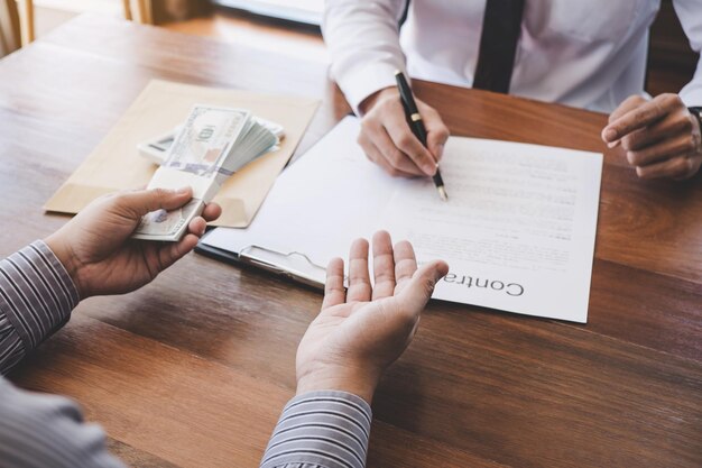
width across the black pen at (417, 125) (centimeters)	1.4
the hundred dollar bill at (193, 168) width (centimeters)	5.4
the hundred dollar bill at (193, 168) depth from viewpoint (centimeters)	90.6
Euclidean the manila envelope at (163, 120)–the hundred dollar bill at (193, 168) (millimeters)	137
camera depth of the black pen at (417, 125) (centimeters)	96.2
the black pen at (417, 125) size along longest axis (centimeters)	13.4
